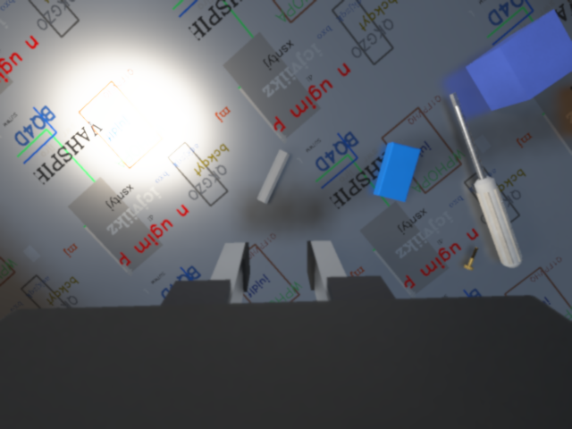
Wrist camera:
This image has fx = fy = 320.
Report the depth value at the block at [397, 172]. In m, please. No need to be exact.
About 0.25 metres.
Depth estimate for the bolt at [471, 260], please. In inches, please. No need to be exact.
It's about 11 inches away.
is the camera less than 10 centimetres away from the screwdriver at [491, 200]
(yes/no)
no
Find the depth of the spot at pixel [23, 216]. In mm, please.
About 271 millimetres from the camera.
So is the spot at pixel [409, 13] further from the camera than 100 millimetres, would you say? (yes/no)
yes
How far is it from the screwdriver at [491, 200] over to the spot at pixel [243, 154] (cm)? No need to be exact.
About 20 centimetres.
